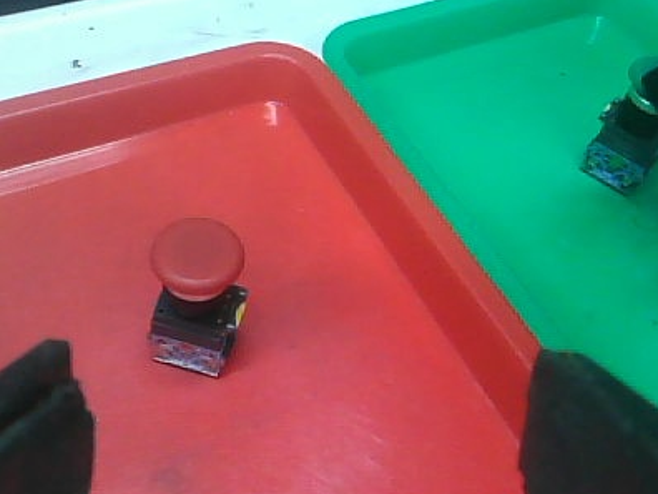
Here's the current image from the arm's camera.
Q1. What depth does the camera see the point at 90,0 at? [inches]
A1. Around 21.3 in.

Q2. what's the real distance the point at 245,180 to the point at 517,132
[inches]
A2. Estimated: 7.0 in.

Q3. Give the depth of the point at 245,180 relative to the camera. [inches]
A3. It's about 18.0 in away.

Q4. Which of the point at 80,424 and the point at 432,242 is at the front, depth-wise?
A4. The point at 80,424 is closer to the camera.

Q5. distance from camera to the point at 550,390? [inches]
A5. Roughly 4.1 in from the viewpoint.

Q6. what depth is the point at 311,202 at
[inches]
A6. 17.8 in or so.

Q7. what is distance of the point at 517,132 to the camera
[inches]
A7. 20.1 in.

